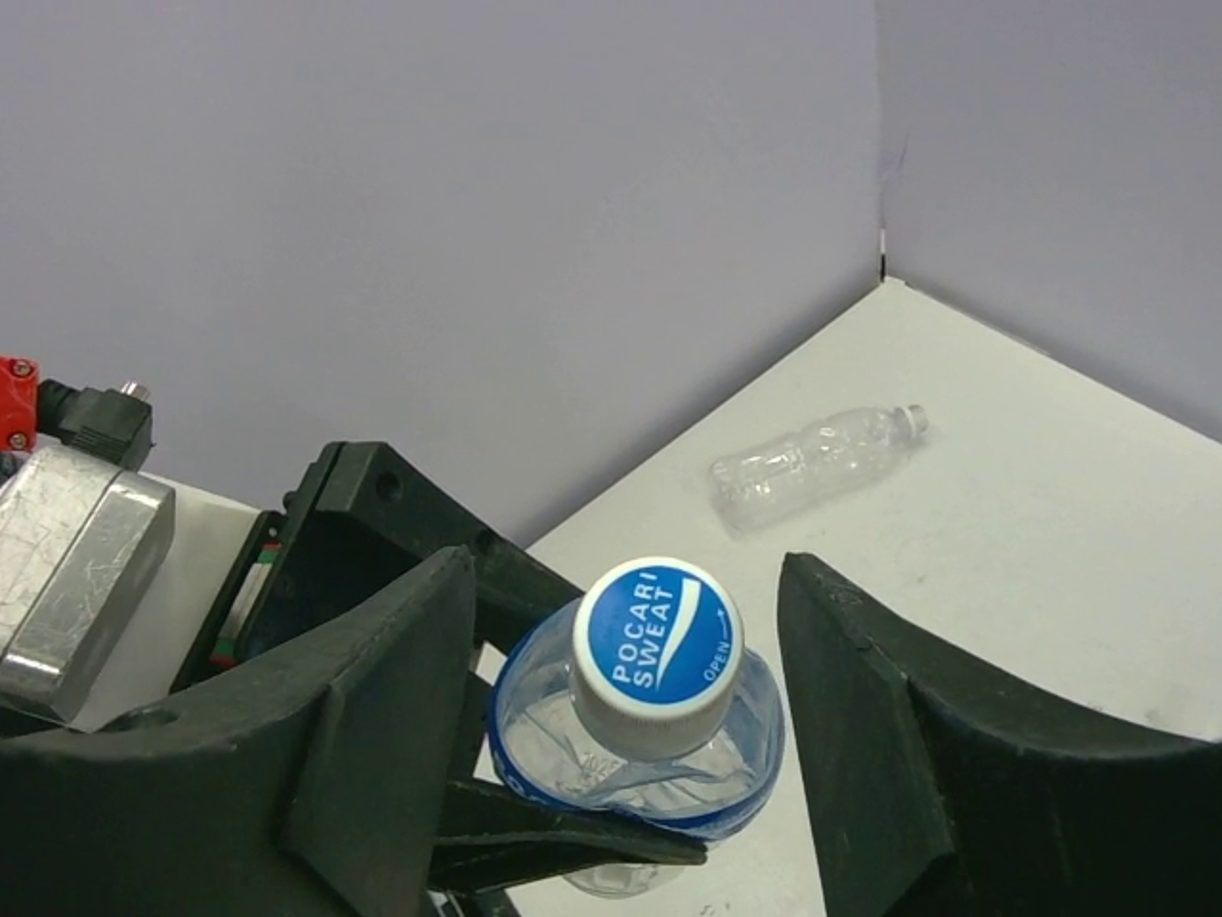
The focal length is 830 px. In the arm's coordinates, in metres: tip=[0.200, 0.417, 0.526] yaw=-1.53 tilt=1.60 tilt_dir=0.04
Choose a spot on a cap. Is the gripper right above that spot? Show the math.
Cap: pixel (659, 639)
Going straight down, the gripper lands at: (628, 573)
Gap right in the picture ≈ 0.005 m
Gap up in the picture ≈ -0.012 m
Picture right, in the arm's axes = (cos(yaw), sin(yaw)) = (cos(-1.53), sin(-1.53)) = (0.041, -0.999)
Picture up, in the arm's axes = (-sin(yaw), cos(yaw)) = (0.999, 0.041)
Move = gap right × picture right + gap up × picture up = 0.005 × (0.041, -0.999) + (-0.012) × (0.999, 0.041) = (-0.012, -0.005) m
Goal = tip + move = (0.200, 0.417) + (-0.012, -0.005) = (0.188, 0.412) m
Length of the move = √((-0.012)² + (-0.005)²) = 0.013 m
Lined up (within 0.02 m)? 0.013 < 0.02, so yes
